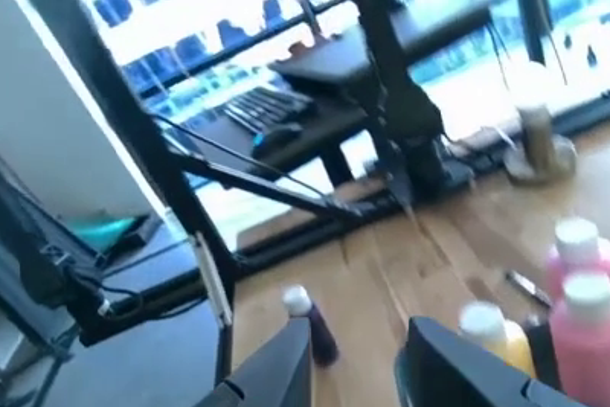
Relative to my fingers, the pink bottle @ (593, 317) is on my right.
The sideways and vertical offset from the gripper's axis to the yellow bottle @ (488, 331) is 3.6 in right and 3.8 in down.
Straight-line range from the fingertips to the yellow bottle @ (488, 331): 8.5 in.
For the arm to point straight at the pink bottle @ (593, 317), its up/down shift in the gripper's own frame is 3.4 in down.
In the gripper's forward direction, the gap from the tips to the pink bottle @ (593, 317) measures 6.5 in.
